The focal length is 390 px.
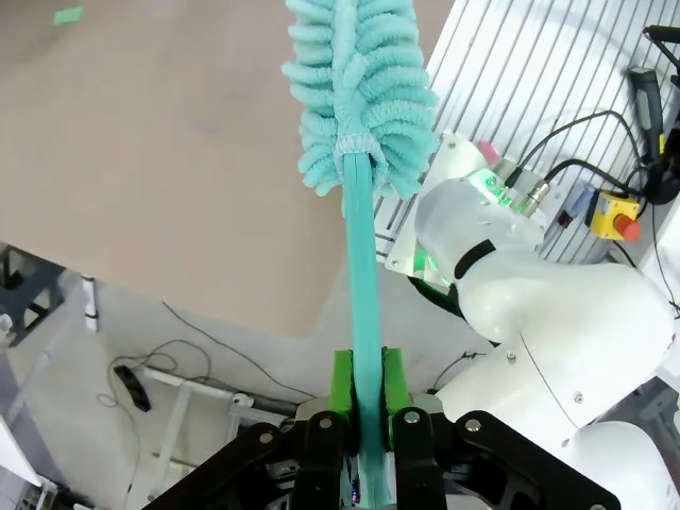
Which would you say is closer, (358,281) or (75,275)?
(358,281)

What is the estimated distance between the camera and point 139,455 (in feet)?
7.520

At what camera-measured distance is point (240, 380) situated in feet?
6.000

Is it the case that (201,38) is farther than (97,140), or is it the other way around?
(97,140)

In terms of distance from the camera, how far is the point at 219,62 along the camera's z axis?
34.5 cm

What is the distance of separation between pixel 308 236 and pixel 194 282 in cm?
16.6

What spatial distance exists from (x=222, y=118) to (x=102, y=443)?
9.596ft

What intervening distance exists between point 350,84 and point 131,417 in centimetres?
255.8

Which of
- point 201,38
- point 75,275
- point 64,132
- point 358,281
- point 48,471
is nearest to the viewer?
point 358,281

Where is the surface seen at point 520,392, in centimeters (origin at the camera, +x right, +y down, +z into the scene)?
(14.0, 10.5, 27.5)

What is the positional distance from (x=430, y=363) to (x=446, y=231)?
1.405m

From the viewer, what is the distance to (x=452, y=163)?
0.542m

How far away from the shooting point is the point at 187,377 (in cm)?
182.7

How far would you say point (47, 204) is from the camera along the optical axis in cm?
41.1

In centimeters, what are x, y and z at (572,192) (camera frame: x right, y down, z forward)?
(38.4, -11.6, 56.7)

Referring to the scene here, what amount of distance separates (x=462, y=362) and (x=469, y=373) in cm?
157.5

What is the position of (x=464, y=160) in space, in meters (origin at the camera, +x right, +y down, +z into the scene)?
(0.177, -0.148, 0.538)

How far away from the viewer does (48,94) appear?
0.337 meters

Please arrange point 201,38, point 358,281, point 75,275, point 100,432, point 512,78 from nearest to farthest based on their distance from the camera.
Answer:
1. point 358,281
2. point 201,38
3. point 512,78
4. point 75,275
5. point 100,432

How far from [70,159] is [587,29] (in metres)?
0.757

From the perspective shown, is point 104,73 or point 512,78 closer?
point 104,73

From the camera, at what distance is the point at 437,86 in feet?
1.626

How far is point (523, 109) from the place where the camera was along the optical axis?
507 mm
